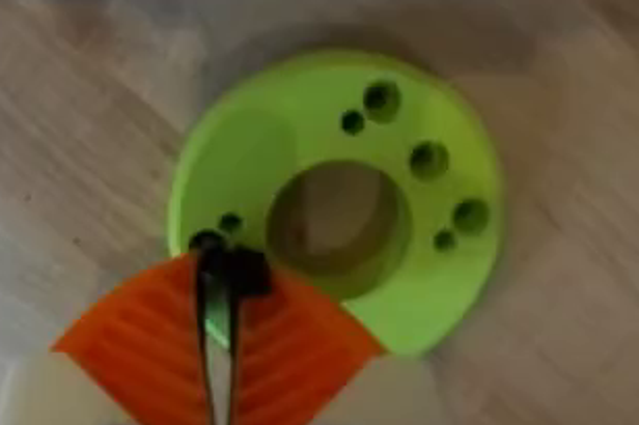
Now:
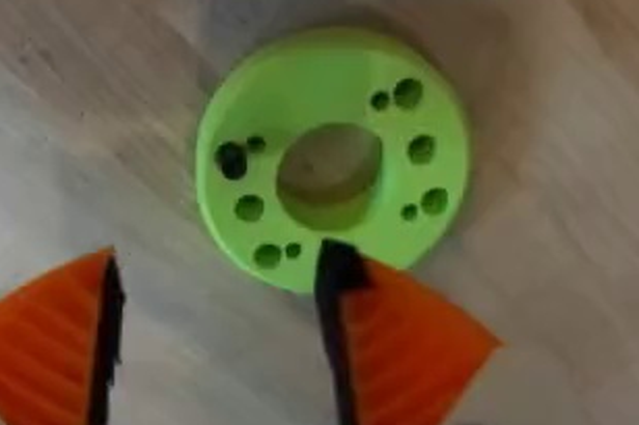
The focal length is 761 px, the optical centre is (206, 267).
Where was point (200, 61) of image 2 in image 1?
[158, 118]
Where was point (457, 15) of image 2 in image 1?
[456, 34]
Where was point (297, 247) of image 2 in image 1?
hidden
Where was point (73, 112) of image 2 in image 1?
[18, 195]
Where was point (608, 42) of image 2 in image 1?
out of view
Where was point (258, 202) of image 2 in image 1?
hidden
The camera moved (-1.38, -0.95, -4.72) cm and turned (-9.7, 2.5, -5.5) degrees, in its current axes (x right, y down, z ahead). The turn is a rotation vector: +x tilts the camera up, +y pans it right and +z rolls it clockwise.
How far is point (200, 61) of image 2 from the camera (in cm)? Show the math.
Match in image 1: (158, 118)
Lens distortion: small
Corrected for the turn = (158, 118) rotated by (9.7, -2.5, 5.5) degrees = (143, -28)
Shift in y = -28 - 61 = -89 px
Pixels from centre = -28 - 267 = -295 px
Depth = (focal length * move down - pixels from centre * move ahead) / shift = (761 * (-0.95) - (-295) * (-4.72)) / (-89) = (-722.95 - 1392.4) / (-89) = -2115.35 / (-89) = 23.8 cm
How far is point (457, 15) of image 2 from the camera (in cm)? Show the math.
Match in image 1: (456, 34)
Lens distortion: small
Corrected for the turn = (456, 34) rotated by (9.7, -2.5, 5.5) degrees = (464, -86)
Shift in y = -86 - 15 = -101 px
Pixels from centre = -86 - 267 = -353 px
Depth = (focal length * move down - pixels from centre * move ahead) / shift = (761 * (-0.95) - (-353) * (-4.72)) / (-101) = (-722.95 - 1666.16) / (-101) = -2389.11 / (-101) = 23.7 cm
